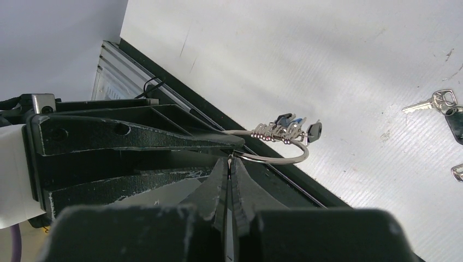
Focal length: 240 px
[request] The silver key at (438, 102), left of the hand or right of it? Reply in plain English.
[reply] To grasp the silver key at (438, 102), the jaws have to slide right.
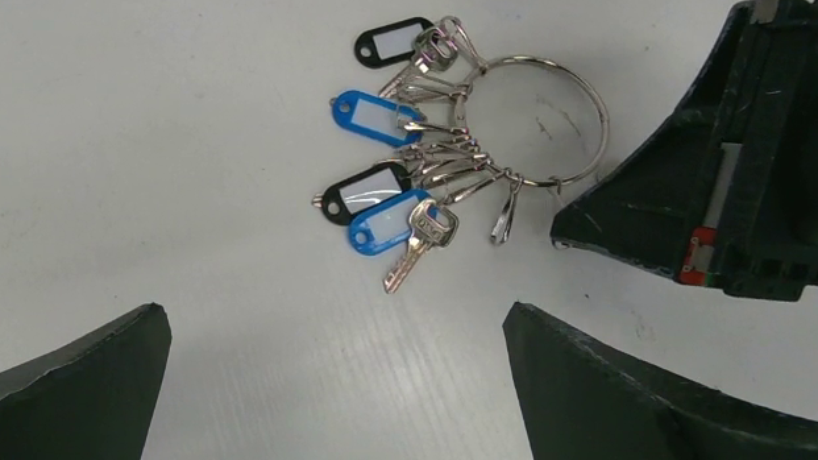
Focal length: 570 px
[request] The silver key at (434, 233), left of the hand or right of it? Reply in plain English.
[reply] To grasp the silver key at (434, 233), the jaws have to slide right.
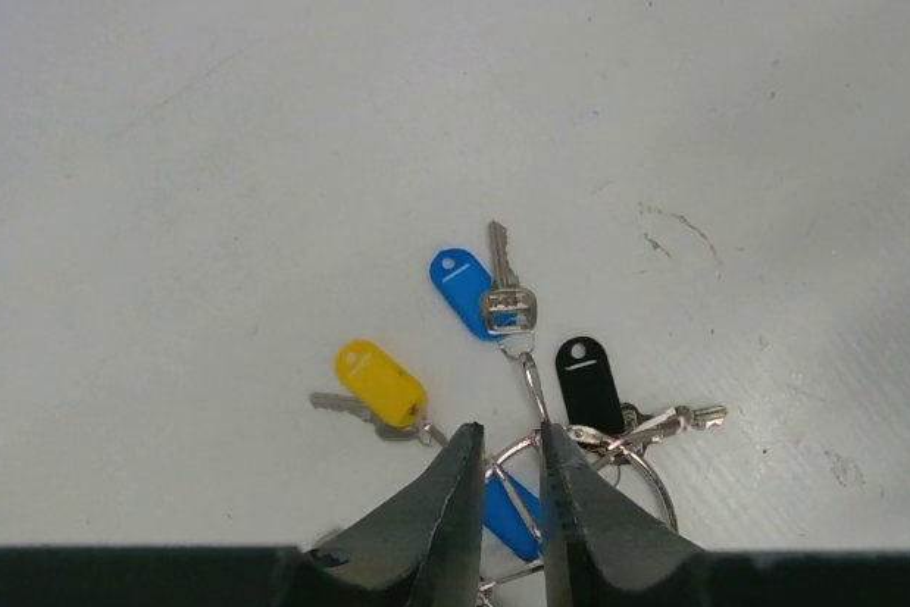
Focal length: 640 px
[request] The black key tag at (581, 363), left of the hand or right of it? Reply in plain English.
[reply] To grasp the black key tag at (581, 363), the jaws have to slide right.
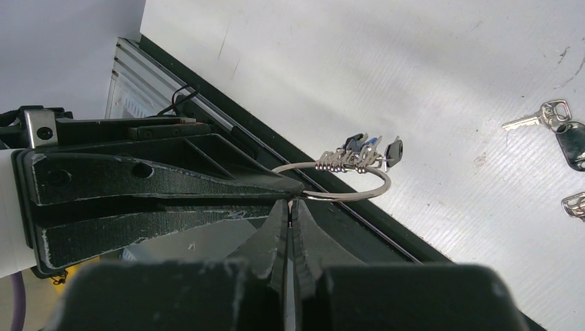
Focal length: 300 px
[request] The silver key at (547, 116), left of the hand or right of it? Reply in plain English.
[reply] To grasp the silver key at (547, 116), the jaws have to slide right.
